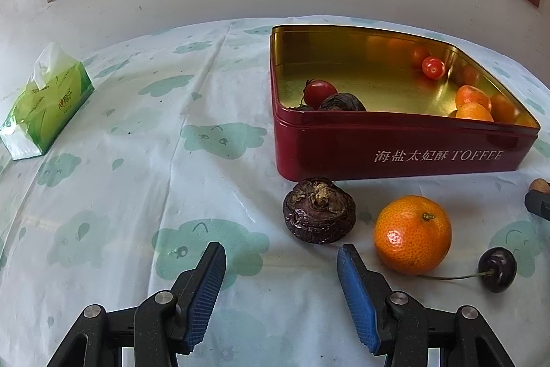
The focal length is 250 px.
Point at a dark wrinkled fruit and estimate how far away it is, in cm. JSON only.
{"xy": [319, 213], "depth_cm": 12.3}
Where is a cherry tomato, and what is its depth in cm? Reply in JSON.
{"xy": [316, 90], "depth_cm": 19.2}
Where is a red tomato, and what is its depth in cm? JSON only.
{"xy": [433, 67], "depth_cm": 24.6}
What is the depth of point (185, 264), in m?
0.13
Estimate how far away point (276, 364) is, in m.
0.09
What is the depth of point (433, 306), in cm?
10.4
